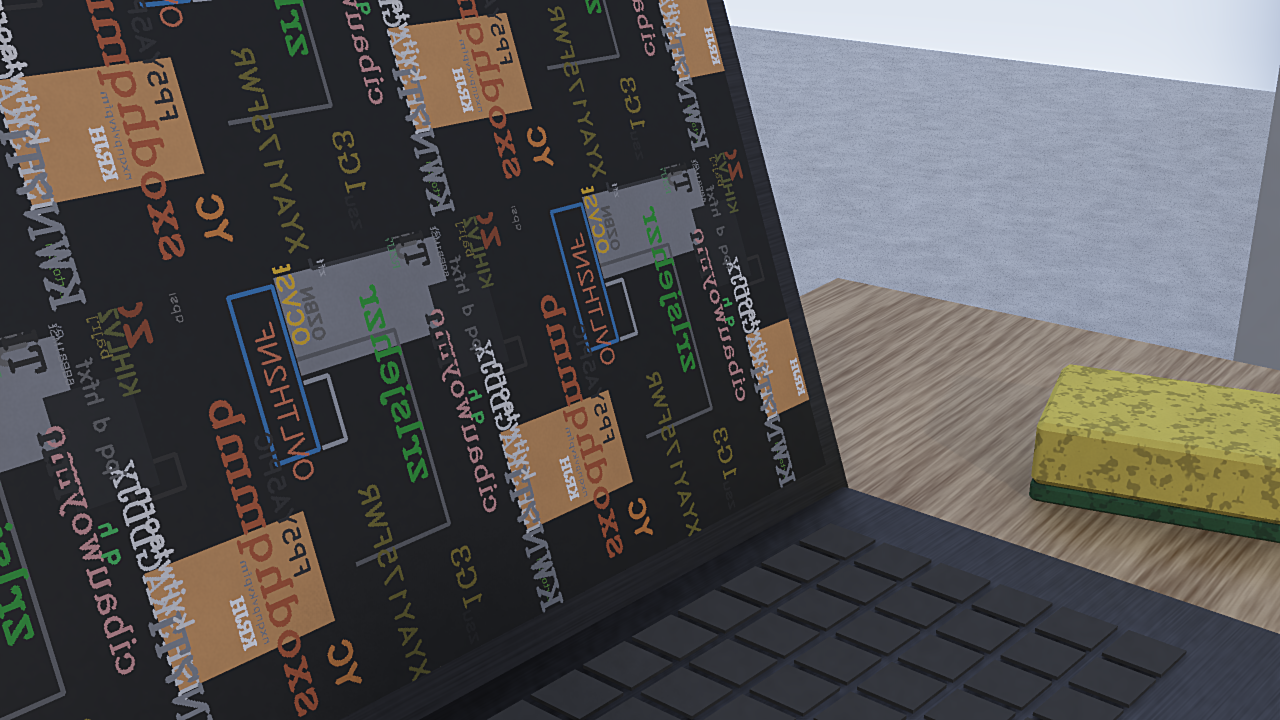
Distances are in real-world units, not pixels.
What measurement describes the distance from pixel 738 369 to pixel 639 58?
9.6 cm

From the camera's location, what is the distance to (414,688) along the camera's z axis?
0.386m

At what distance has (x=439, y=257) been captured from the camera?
0.407 m

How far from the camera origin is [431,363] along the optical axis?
401mm

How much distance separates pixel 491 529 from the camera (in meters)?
0.408

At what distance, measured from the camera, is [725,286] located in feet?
1.594

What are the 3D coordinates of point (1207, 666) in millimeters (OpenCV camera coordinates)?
(146, 79, 417)

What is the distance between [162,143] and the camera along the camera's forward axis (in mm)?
354

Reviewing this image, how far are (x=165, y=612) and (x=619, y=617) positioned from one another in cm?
13.3

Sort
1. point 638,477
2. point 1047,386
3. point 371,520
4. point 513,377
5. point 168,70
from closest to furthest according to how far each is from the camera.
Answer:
point 168,70 → point 371,520 → point 513,377 → point 638,477 → point 1047,386

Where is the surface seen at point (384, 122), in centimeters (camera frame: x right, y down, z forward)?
(-6.3, -5.8, 39.9)

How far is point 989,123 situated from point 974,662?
3.972 meters

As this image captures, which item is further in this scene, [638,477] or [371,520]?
[638,477]

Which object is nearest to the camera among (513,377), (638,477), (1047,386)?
(513,377)

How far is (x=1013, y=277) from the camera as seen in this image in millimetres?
2943

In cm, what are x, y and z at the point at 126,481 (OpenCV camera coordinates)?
(-10.7, 2.5, 33.8)

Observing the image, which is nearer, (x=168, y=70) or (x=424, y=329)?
(x=168, y=70)

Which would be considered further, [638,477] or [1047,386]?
[1047,386]

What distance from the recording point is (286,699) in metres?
0.360

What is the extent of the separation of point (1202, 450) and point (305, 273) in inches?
11.54

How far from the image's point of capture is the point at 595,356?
1.452 feet

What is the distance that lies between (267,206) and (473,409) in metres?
0.074

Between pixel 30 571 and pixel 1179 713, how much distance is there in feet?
0.874
